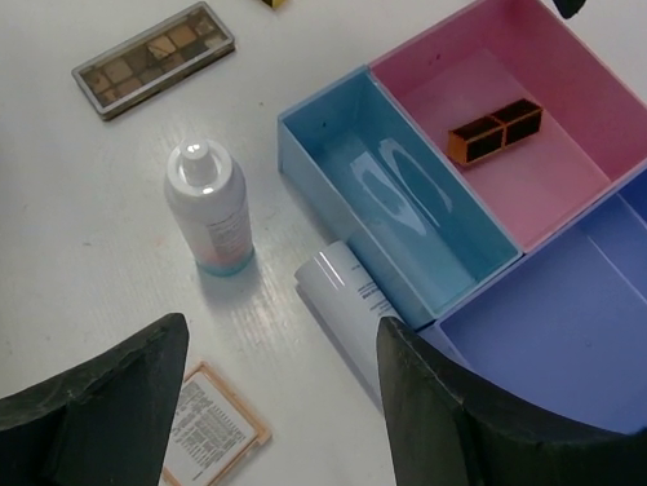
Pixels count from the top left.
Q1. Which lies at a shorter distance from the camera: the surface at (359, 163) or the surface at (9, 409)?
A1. The surface at (9, 409).

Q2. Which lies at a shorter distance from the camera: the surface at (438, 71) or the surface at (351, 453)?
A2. The surface at (351, 453).

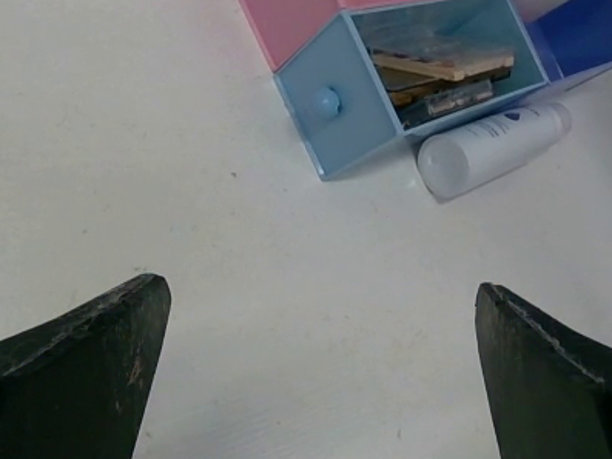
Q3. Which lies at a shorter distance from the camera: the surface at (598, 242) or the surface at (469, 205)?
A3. The surface at (469, 205).

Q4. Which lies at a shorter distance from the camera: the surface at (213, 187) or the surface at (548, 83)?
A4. The surface at (213, 187).

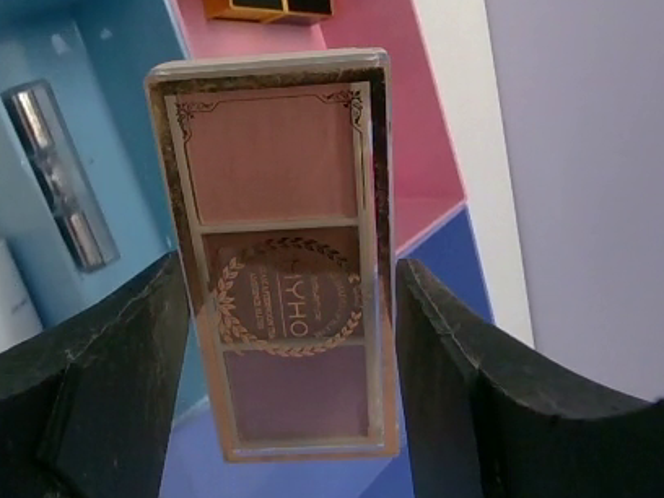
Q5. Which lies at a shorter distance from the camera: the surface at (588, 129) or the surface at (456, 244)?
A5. The surface at (456, 244).

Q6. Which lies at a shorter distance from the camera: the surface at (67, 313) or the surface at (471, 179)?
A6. The surface at (67, 313).

